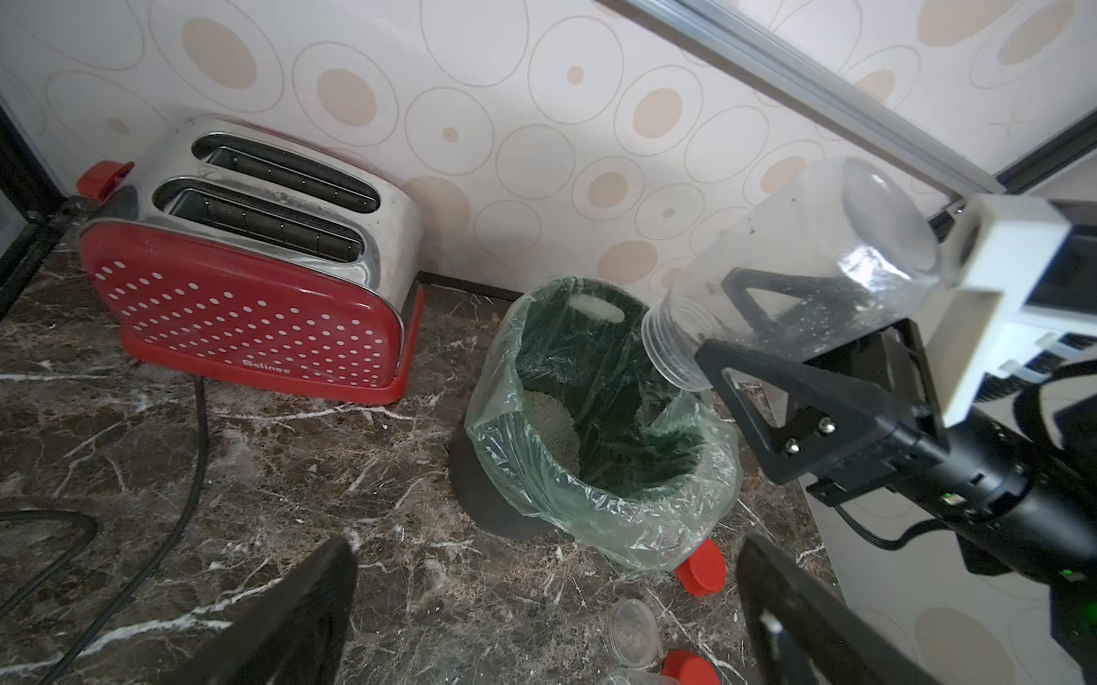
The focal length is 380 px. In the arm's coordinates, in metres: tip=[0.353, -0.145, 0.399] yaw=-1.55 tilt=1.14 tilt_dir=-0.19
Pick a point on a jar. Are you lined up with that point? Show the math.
Jar: at (801, 267)
Spot straight below the gripper: (387, 618)
Offset right in the image ≈ 0.101 m
Offset up in the image ≈ 0.102 m
Image right, in the arm's axes = (cos(yaw), sin(yaw)) = (cos(-1.55), sin(-1.55)) = (0.021, -1.000)
Image up, in the arm's axes = (-sin(yaw), cos(yaw)) = (1.000, 0.021)
Move = offset right × image right + offset up × image up = 0.101 × (0.021, -1.000) + 0.102 × (1.000, 0.021) = (0.104, -0.099) m
Goal = tip + move = (0.353, -0.145) + (0.104, -0.099) = (0.457, -0.244) m
Distance to move = √(0.104² + (-0.099)²) = 0.144 m
Lined up (within 0.02 m)? 0.144 ≥ 0.02, so no
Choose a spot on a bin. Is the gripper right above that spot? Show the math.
Bin: at (594, 509)
Spot straight below the gripper: (387, 618)
Offset right in the image ≈ 0.101 m
Offset up in the image ≈ 0.053 m
Image right, in the arm's axes = (cos(yaw), sin(yaw)) = (cos(-1.55), sin(-1.55)) = (0.021, -1.000)
Image up, in the arm's axes = (-sin(yaw), cos(yaw)) = (1.000, 0.021)
Move = offset right × image right + offset up × image up = 0.101 × (0.021, -1.000) + 0.053 × (1.000, 0.021) = (0.055, -0.100) m
Goal = tip + move = (0.353, -0.145) + (0.055, -0.100) = (0.408, -0.245) m
Distance to move = √(0.055² + (-0.100)²) = 0.114 m
Lined up (within 0.02 m)? 0.114 ≥ 0.02, so no
